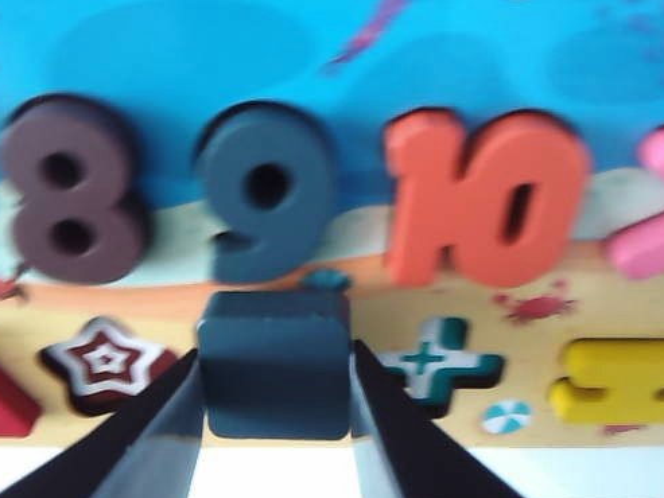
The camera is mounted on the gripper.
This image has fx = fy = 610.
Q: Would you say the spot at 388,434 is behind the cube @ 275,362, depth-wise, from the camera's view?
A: no
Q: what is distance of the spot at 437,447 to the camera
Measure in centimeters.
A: roughly 8.2cm
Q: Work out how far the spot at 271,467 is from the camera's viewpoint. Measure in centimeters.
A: roughly 17.8cm
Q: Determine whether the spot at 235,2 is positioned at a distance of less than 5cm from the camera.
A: no
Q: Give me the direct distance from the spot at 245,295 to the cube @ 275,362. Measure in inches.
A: roughly 0.6in
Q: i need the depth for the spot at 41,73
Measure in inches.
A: roughly 4.5in
